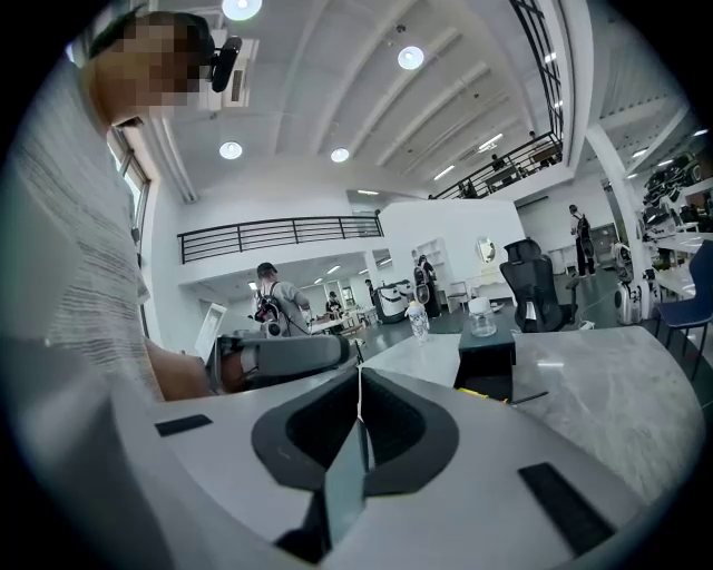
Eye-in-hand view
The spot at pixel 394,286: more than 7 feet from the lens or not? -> Yes
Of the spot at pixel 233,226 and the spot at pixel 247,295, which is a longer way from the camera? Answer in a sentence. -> Comparing the spot at pixel 247,295 and the spot at pixel 233,226, the more distant object is the spot at pixel 247,295.
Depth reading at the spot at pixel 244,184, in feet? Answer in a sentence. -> The spot at pixel 244,184 has a depth from the camera of 12.7 feet.
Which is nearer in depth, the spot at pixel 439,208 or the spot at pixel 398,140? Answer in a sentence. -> Of the spot at pixel 439,208 and the spot at pixel 398,140, nearest the camera position is the spot at pixel 439,208.
